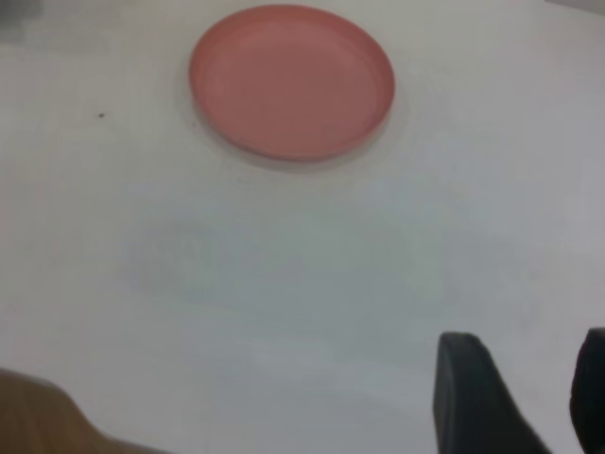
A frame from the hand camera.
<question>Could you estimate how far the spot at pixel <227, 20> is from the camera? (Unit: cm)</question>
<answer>60.3 cm</answer>
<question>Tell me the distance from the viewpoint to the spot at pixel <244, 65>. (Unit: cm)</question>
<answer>58.9 cm</answer>
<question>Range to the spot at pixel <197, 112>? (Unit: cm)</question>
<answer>55.7 cm</answer>
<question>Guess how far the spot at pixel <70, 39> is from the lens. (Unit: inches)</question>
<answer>23.3 in</answer>
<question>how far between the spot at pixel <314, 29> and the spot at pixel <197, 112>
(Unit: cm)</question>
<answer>16.8 cm</answer>
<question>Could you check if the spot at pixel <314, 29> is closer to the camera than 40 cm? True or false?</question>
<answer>false</answer>
